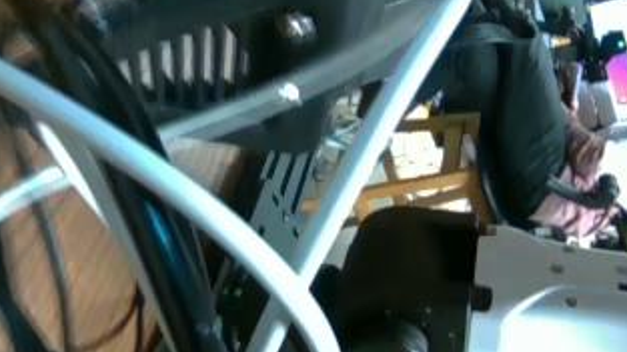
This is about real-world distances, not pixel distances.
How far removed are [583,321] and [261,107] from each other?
0.23 m

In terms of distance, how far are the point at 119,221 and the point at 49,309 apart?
26.3 centimetres

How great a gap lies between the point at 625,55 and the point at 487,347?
2198 mm

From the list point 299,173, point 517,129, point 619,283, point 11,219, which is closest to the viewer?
point 11,219

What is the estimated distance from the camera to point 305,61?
0.456 ft

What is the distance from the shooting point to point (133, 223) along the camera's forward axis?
0.07 metres

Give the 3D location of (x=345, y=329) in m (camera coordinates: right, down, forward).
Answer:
(0.014, 0.075, 0.327)

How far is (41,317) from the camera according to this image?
0.30 meters

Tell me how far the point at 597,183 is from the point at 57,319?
165.3 centimetres

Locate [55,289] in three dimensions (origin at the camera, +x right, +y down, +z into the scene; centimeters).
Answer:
(-12.7, 5.6, 31.0)

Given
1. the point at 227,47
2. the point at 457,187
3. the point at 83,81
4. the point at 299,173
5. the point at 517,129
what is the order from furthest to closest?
the point at 457,187 > the point at 517,129 > the point at 299,173 > the point at 227,47 > the point at 83,81

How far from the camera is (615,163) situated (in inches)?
77.55

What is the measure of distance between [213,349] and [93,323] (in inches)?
11.14

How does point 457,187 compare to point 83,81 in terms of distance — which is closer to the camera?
point 83,81

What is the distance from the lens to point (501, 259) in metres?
0.34

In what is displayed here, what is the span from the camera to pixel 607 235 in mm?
1729

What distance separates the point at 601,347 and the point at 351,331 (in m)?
0.11

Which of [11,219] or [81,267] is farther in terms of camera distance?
[81,267]

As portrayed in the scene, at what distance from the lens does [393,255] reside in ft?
1.12

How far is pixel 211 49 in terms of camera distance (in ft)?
0.43

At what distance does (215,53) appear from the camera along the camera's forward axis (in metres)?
0.13

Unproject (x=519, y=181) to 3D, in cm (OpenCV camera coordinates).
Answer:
(54.3, 1.0, 182.9)

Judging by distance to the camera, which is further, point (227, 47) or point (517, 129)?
point (517, 129)
